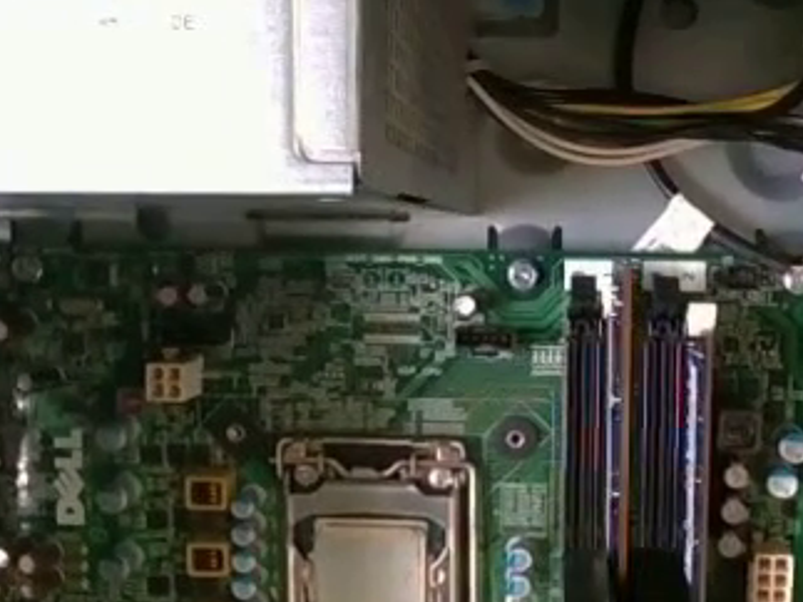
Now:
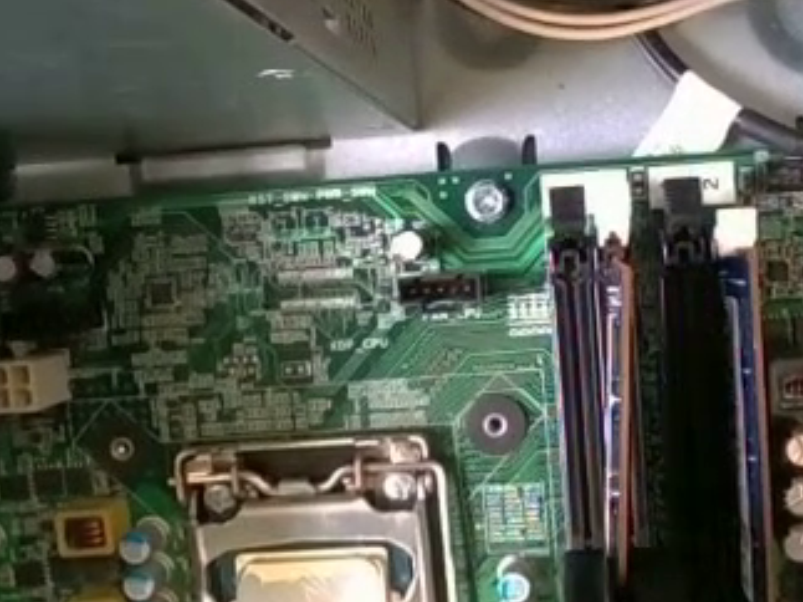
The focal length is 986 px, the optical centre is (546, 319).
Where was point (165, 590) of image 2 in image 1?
[259, 540]
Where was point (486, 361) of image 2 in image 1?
[512, 392]
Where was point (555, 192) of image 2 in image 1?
[575, 277]
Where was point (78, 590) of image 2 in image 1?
[194, 535]
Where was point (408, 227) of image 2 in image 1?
[464, 289]
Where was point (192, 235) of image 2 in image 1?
[303, 280]
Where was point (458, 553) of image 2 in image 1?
[480, 531]
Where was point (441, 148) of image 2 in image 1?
[491, 230]
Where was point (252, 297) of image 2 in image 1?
[343, 329]
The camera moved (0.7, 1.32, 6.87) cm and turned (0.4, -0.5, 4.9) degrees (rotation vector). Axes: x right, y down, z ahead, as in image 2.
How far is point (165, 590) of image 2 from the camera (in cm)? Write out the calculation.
Match in image 1: (259, 540)
Lens distortion: small
Without the rotation = (259, 540) rotated by (-0.4, 0.5, -4.9) degrees = (288, 570)
Disparity in x = 288 - 165 = 123 px
Pixels from centre = 288 - 546 = -258 px
Depth = (focal length * move right - pixels from centre * move ahead) / disparity = (986 * 0.7 - (-258) * 6.87) / 123 = (690.2 - (-1772.46)) / 123 = 2462.66 / 123 = 20.0 cm
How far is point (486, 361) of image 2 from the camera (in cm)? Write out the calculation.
Match in image 1: (512, 392)
Lens distortion: small
Without the rotation = (512, 392) rotated by (-0.4, 0.5, -4.9) degrees = (527, 401)
Disparity in x = 527 - 486 = 41 px
Pixels from centre = 527 - 546 = -19 px
Depth = (focal length * move right - pixels from centre * move ahead) / disparity = (986 * 0.7 - (-19) * 6.87) / 41 = (690.2 - (-130.53)) / 41 = 820.73 / 41 = 20.0 cm
